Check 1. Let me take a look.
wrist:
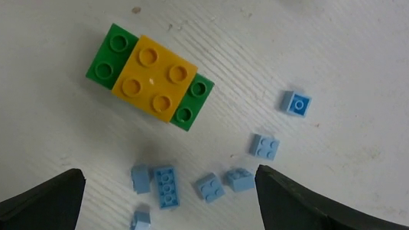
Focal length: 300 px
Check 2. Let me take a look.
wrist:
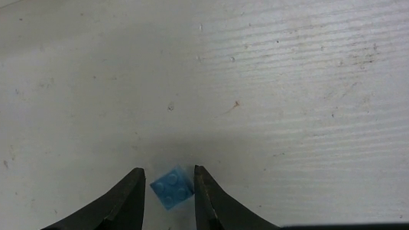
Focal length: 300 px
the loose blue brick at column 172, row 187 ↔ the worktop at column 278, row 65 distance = 8 centimeters
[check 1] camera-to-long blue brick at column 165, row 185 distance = 22 centimeters
